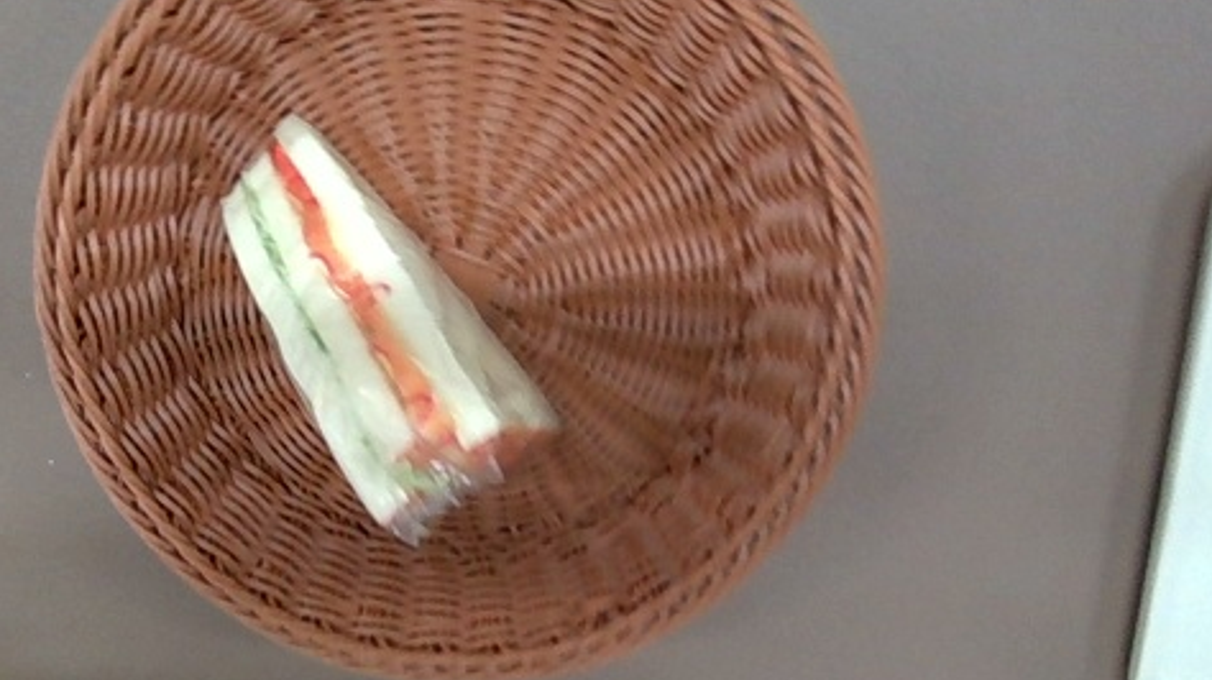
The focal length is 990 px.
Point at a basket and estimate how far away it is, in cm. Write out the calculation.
Position in the image: (691, 106)
Edges: (37, 260), (880, 260)
Apparent size = 880 - 37 = 843 px
True size: about 28.8 cm
Distance from the camera = focal length * true size / apparent size = 990 * 28.8 / 843 = 33.8 cm
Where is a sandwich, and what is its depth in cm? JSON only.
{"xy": [384, 331], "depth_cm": 29.9}
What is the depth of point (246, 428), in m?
0.404
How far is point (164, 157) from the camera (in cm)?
36.0
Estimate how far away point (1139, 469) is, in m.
0.414
